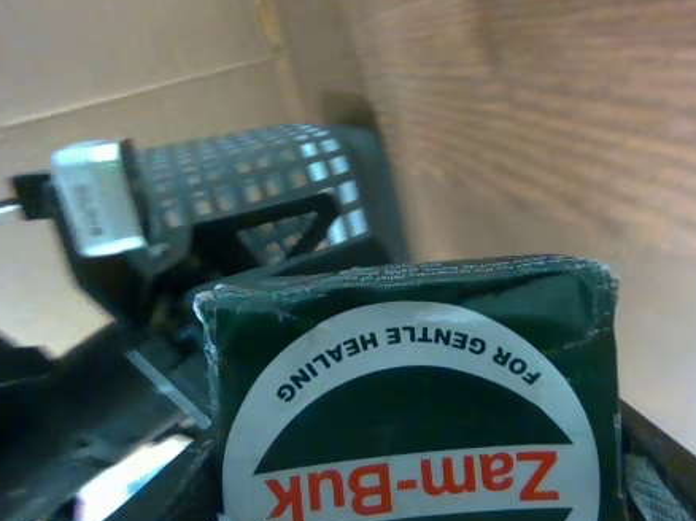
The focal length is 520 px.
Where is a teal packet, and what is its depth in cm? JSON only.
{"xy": [415, 378], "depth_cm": 6.9}
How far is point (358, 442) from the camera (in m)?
0.069
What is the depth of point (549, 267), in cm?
7.1
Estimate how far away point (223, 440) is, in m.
0.070
